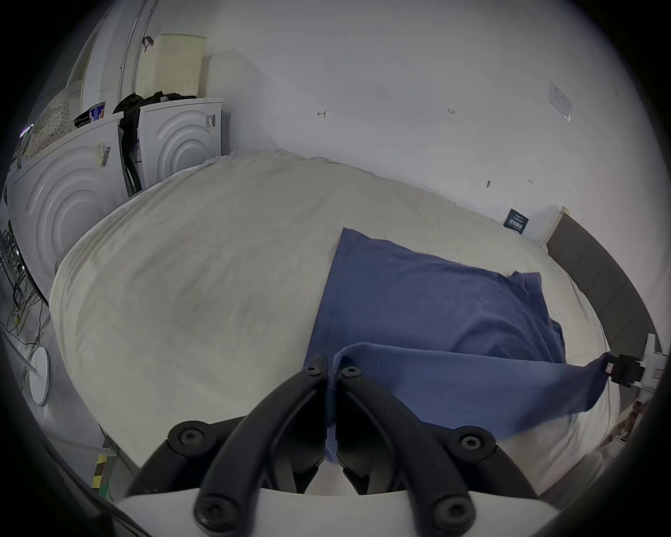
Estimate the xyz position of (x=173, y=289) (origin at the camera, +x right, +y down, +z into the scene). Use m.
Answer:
(-0.284, 0.035, 0.272)

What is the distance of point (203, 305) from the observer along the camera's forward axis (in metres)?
0.27

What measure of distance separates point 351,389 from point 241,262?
0.34 meters

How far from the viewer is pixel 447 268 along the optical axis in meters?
0.41

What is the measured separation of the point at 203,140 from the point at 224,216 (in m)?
0.81

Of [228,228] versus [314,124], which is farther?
[314,124]

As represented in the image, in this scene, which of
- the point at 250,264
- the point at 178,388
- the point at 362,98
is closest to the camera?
the point at 178,388

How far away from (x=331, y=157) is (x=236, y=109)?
597mm

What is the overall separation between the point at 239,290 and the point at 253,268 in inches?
2.20

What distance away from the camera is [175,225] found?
408 millimetres

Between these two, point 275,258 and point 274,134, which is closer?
point 275,258

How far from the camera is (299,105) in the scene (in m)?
0.76

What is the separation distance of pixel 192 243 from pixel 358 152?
0.92 metres

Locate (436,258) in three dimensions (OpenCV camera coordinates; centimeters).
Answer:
(24.0, -2.5, 43.4)

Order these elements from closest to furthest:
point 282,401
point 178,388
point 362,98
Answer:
point 282,401 < point 178,388 < point 362,98

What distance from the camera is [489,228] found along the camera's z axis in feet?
2.35

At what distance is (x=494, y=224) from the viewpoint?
770mm

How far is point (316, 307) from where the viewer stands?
304 mm

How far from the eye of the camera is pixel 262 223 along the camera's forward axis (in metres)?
0.46

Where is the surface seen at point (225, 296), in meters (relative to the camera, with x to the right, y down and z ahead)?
(-0.177, 0.044, 0.287)

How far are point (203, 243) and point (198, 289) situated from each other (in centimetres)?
14.1

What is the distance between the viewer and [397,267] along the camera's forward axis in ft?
1.27

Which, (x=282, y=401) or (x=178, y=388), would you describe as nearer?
(x=282, y=401)
